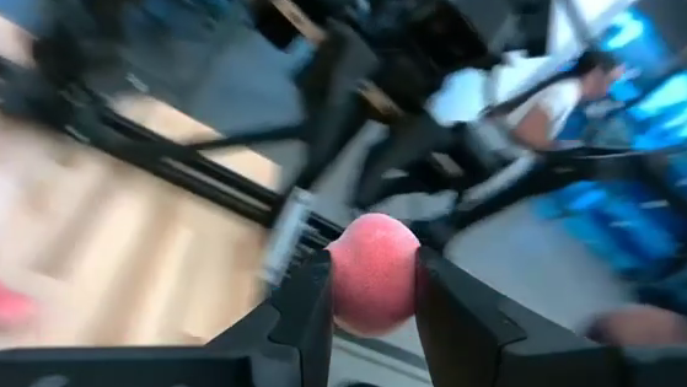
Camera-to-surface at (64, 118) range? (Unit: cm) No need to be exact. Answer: Depth: 53 cm.
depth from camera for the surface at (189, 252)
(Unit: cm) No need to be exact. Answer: The depth is 55 cm.
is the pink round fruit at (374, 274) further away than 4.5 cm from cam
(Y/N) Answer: Y
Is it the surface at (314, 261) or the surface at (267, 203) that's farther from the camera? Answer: The surface at (267, 203) is further away.
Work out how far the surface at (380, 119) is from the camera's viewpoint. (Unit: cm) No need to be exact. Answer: It's roughly 28 cm from the lens.
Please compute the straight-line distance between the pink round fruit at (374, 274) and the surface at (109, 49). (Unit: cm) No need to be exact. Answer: About 54 cm apart.
